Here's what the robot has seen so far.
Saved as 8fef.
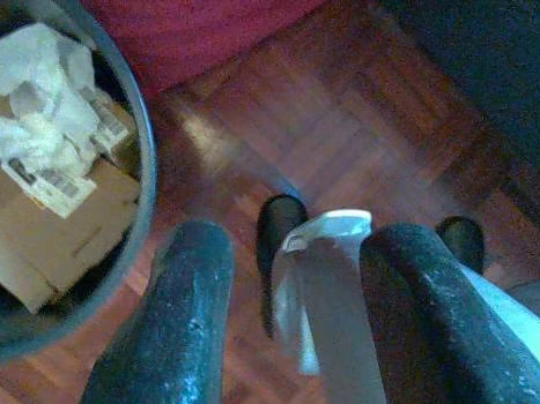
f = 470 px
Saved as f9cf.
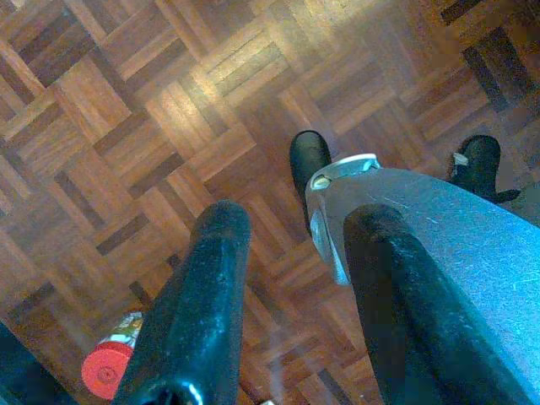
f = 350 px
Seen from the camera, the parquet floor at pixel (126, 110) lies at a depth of 60.0 centimetres.
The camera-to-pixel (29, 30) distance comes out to 57.6 centimetres.
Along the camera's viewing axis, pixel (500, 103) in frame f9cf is 58.5 centimetres out.
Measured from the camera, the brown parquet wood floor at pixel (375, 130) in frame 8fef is 62.7 centimetres away.
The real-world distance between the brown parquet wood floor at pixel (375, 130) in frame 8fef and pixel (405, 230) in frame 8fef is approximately 55.4 centimetres.
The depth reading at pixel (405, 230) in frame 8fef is 9.4 centimetres.
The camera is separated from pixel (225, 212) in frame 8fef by 63.0 centimetres.
